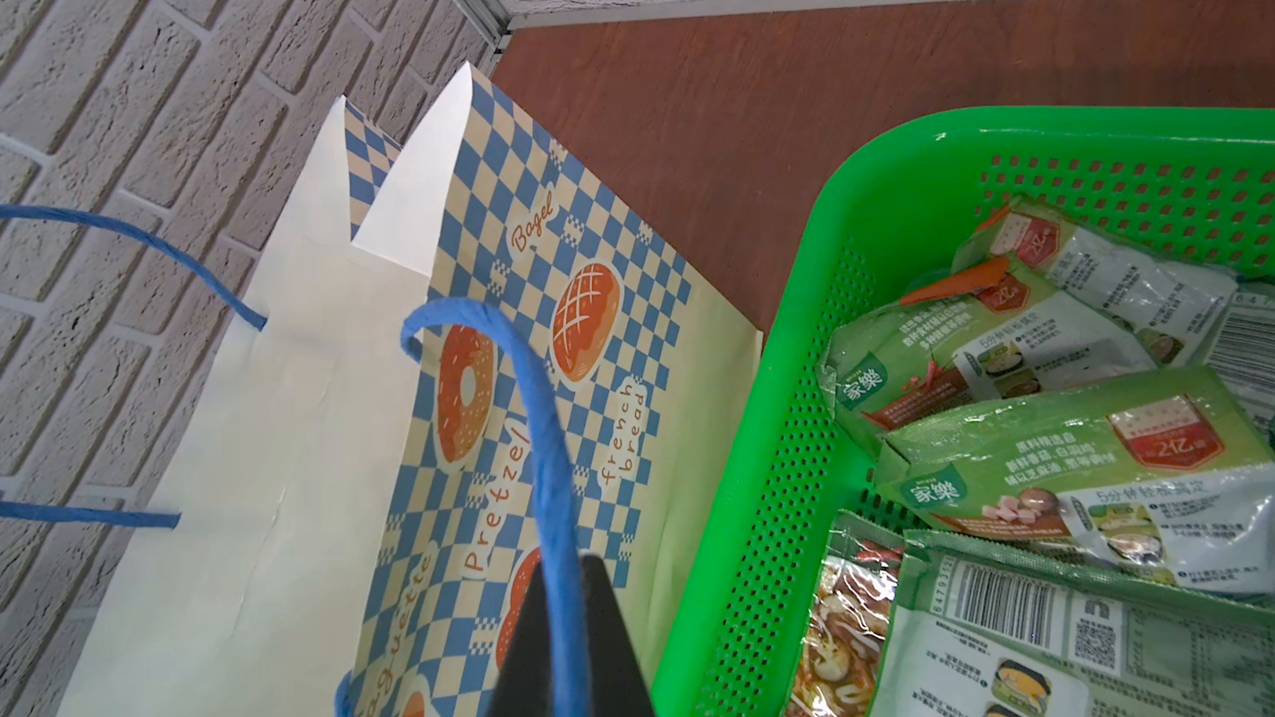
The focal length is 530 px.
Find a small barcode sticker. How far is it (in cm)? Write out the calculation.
Position in the image: (1001, 601)
Endpoints: (1002, 634), (1021, 575)
Size in the image = sqrt((1021 - 1002)^2 + (634 - 575)^2) = 62 px
Actual size ≈ 2.5 cm
Depth = focal length * actual size / size in the image = 530 * 2.5 / 62 = 21.4 cm
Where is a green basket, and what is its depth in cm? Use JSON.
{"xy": [912, 199], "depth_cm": 28.7}
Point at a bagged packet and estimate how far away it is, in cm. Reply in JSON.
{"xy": [1048, 663], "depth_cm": 20.7}
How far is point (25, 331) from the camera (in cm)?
45.0
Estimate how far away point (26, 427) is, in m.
0.463
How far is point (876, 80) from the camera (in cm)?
39.9
